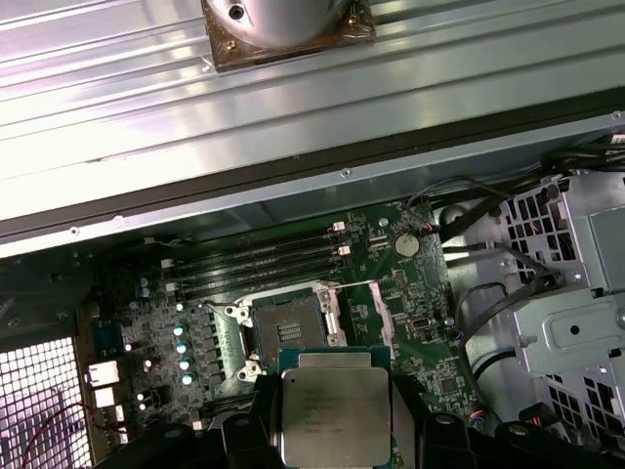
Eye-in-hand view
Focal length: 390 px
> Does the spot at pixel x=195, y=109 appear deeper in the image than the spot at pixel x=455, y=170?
yes
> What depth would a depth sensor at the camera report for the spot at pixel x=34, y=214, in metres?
Maybe 0.189 metres.
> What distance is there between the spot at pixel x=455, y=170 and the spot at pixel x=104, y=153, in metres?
The distance is about 0.324 metres.
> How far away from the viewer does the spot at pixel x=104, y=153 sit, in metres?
It's 0.375 metres away.
